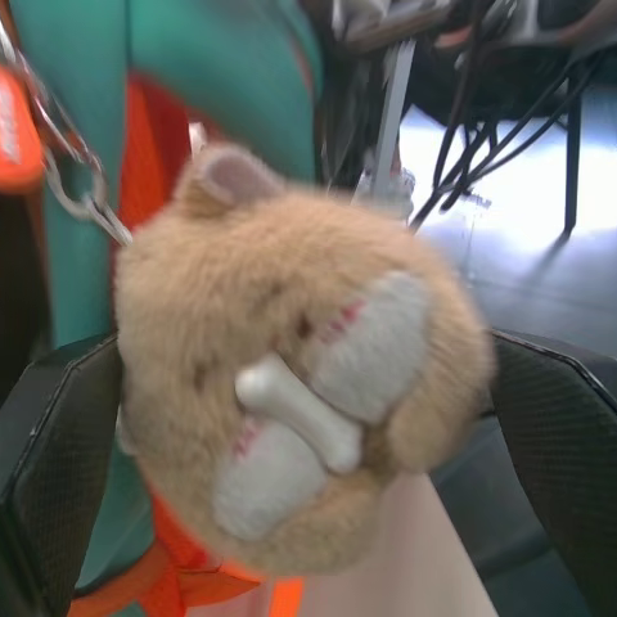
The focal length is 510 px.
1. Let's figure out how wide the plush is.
Roughly 0.063 metres.
